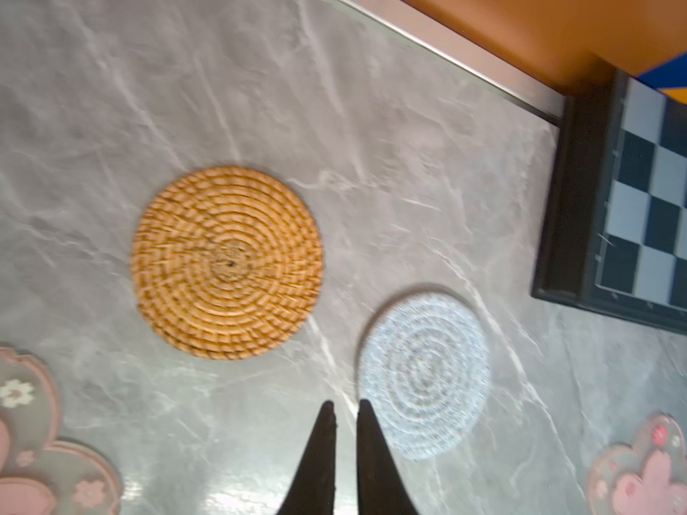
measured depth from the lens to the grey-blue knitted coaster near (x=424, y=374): 20.9cm
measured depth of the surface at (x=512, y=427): 22.8cm
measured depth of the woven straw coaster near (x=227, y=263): 17.5cm
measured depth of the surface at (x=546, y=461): 23.7cm
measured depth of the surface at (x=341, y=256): 19.4cm
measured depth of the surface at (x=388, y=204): 20.0cm
